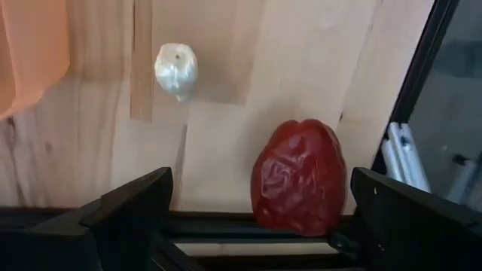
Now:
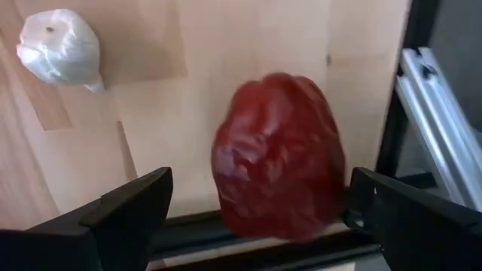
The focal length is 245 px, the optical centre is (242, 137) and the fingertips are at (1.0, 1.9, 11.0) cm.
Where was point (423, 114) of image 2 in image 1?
[397, 168]
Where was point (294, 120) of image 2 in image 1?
[323, 152]
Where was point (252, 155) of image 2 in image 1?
[291, 169]
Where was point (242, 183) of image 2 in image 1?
[280, 187]
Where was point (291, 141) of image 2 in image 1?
[319, 165]
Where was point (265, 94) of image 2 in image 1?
[305, 131]
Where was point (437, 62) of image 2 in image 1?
[412, 136]
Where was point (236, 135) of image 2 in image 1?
[282, 153]
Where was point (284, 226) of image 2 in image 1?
[302, 223]
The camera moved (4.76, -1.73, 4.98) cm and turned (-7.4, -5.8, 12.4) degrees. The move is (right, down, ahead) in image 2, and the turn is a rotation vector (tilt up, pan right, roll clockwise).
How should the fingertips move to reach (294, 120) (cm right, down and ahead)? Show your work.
Same point in image 1: (323, 152)
Lens distortion: small
Without the rotation = (323, 152) rotated by (7.4, 5.8, -12.4) degrees = (350, 99)
Shift in x = 350 - 294 = 56 px
Pixels from centre = 350 - 242 = 108 px
Depth = (focal length × move right - pixels from centre × move ahead) / shift = (245 × 4.76 - 108 × 4.98) / 56 = (1166.2 - 537.84) / 56 = 628.36 / 56 = 11.2 cm
Right of the camera = (x - centre x) × depth / focal length = (294 - 242) × 11.2 / 245 = 2.4 cm
Down from the camera = (y - centre y) × depth / focal length = (120 - 137) × 11.2 / 245 = -0.8 cm
Offset = (right, down, depth) - fingertips = (2.4, -0.8, 11.2) - (1.0, 1.9, 11.0) = (1.4, -2.7, 0.2) cm
Would the fingertips close on that exact spot? no
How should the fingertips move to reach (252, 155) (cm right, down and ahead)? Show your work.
Same point in image 1: (291, 169)
Lens distortion: small
Without the rotation = (291, 169) rotated by (7.4, 5.8, -12.4) degrees = (319, 124)
Shift in x = 319 - 252 = 67 px
Pixels from centre = 319 - 242 = 77 px
Depth = (focal length × move right - pixels from centre × move ahead) / shift = (245 × 4.76 - 77 × 4.98) / 67 = (1166.2 - 383.46) / 67 = 782.74 / 67 = 11.7 cm
Right of the camera = (x - centre x) × depth / focal length = (252 - 242) × 11.7 / 245 = 0.5 cm
Down from the camera = (y - centre y) × depth / focal length = (155 - 137) × 11.7 / 245 = 0.9 cm
Offset = (right, down, depth) - fingertips = (0.5, 0.9, 11.7) - (1.0, 1.9, 11.0) = (-0.5, -1.0, 0.7) cm
Would the fingertips close on that exact spot? maybe
